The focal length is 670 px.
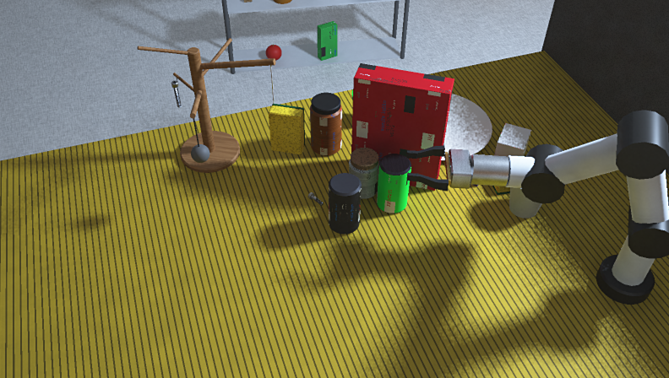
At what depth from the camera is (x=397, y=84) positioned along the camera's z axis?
1.330 metres

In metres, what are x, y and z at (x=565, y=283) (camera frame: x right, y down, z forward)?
(0.455, 0.185, 1.319)

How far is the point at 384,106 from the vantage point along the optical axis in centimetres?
137.5

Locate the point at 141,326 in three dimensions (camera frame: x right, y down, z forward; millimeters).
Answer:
(-359, 257, 1241)

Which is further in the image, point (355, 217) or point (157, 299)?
point (355, 217)

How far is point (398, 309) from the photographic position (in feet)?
4.175

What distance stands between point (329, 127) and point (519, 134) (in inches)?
17.30

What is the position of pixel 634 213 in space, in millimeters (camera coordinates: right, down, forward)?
(521, 42, 1164)

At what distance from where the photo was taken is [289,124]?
1429 mm

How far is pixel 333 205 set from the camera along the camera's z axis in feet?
4.440

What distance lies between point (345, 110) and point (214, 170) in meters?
0.382

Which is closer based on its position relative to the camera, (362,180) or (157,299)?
(157,299)

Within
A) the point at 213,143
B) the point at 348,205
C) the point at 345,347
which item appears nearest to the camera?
the point at 345,347

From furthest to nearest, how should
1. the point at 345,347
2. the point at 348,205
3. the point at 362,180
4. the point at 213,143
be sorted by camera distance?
the point at 213,143 > the point at 362,180 > the point at 348,205 > the point at 345,347

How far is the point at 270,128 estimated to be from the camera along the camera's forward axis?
1.449 meters

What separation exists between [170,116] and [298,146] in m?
1.544

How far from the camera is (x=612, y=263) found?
4.295ft

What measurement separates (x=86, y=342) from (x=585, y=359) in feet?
2.959

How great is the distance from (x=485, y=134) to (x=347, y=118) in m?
0.340

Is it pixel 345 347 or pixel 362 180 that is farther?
pixel 362 180

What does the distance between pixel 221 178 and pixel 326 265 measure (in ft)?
1.141

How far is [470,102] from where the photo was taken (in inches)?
67.09

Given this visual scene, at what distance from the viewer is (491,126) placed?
1.637 metres
